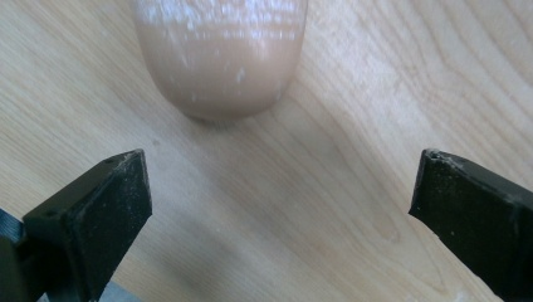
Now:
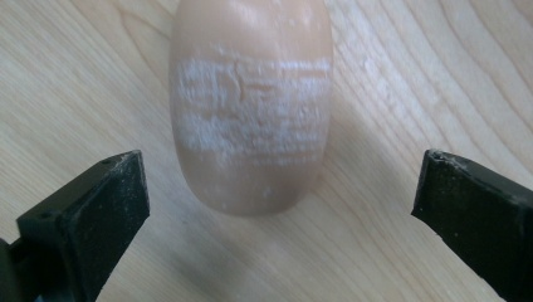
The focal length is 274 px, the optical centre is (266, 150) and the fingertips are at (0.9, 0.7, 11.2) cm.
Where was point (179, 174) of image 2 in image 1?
[144, 75]
